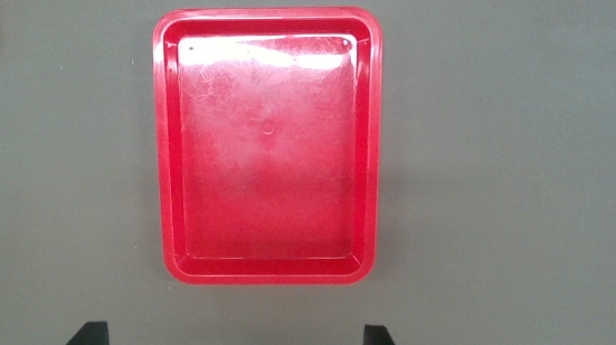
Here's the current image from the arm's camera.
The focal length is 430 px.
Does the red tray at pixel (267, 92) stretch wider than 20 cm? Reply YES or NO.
YES
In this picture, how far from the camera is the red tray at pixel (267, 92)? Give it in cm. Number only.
53.1
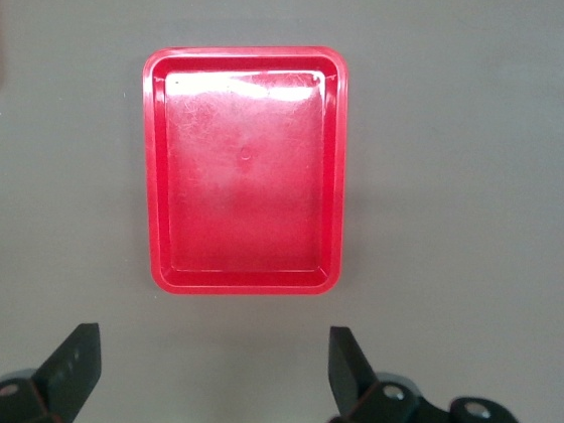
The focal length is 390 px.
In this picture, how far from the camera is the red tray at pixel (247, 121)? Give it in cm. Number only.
53.5
